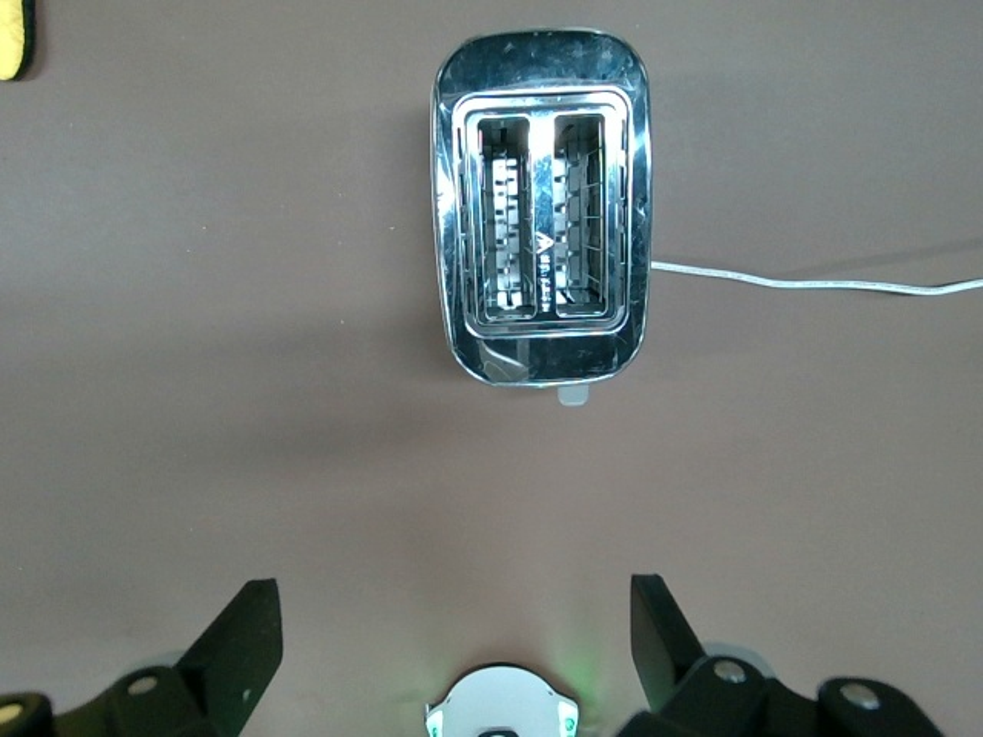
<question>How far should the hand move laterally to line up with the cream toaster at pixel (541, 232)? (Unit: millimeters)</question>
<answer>46 millimeters right to line up with the cream toaster at pixel (541, 232).</answer>
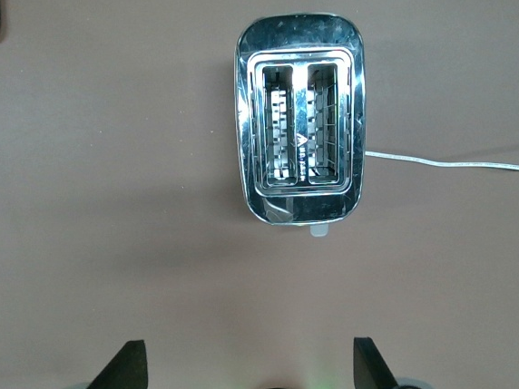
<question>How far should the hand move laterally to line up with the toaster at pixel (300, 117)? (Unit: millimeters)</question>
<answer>45 millimeters right to line up with the toaster at pixel (300, 117).</answer>
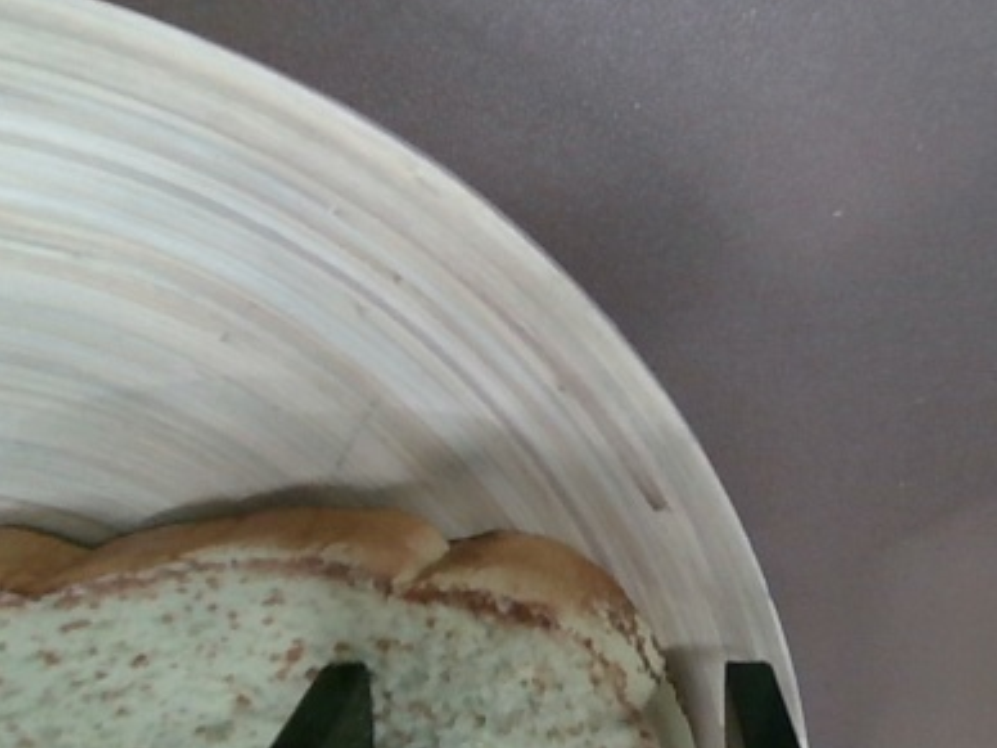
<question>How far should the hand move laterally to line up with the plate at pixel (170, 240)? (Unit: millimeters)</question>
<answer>53 millimeters left to line up with the plate at pixel (170, 240).</answer>
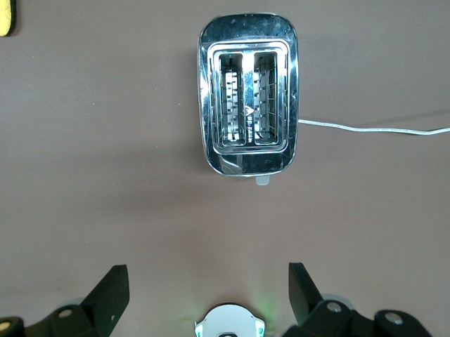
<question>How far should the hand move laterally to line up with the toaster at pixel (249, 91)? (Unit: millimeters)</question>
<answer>47 millimeters right to line up with the toaster at pixel (249, 91).</answer>
